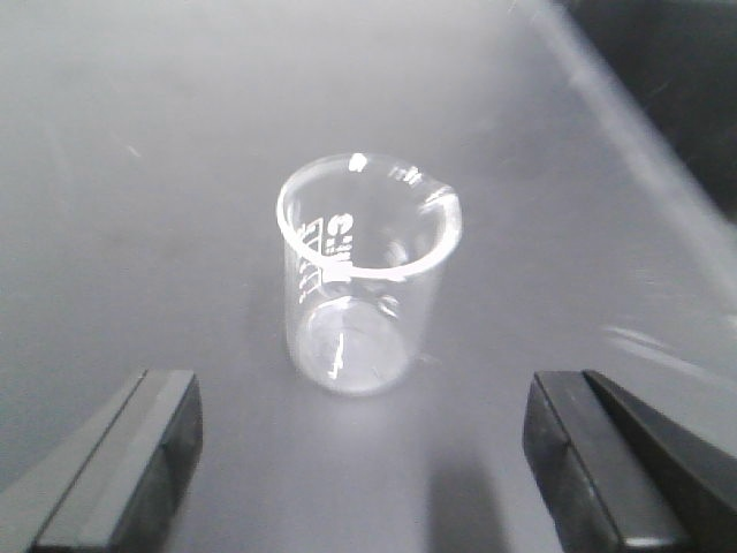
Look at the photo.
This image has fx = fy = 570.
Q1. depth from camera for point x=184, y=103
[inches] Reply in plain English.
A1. The camera sees point x=184, y=103 at a depth of 11.3 inches.

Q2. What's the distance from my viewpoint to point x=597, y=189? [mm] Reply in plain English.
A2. The distance between the lens and point x=597, y=189 is 267 millimetres.

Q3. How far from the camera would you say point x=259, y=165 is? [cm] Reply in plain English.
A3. Point x=259, y=165 has a depth from the camera of 25.7 centimetres.

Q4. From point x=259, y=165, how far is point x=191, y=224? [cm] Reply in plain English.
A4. In the real scene, point x=259, y=165 and point x=191, y=224 are separated by 4.7 centimetres, point to point.

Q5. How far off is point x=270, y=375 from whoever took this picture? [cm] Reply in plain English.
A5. Point x=270, y=375 lies at roughly 18.1 centimetres from the camera.

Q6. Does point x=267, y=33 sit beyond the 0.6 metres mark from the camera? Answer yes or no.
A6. No.

